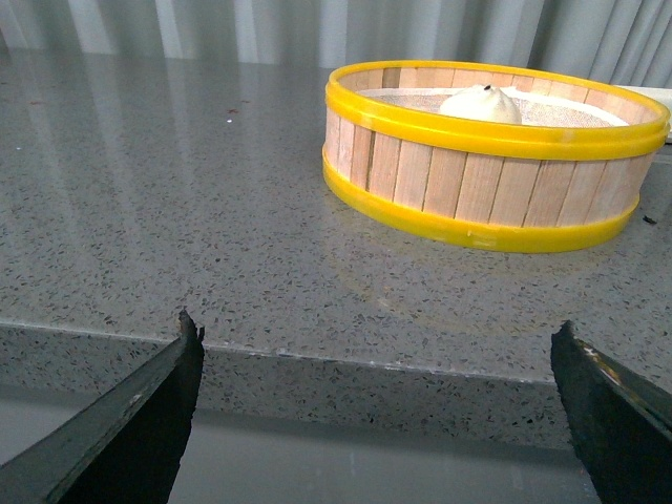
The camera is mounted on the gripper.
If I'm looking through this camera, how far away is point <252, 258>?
21.3 cm.
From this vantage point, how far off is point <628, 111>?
28.7 cm.
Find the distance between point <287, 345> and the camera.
16.2 cm.
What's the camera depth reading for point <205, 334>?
16.6 cm.
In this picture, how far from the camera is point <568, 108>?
33.8 cm.
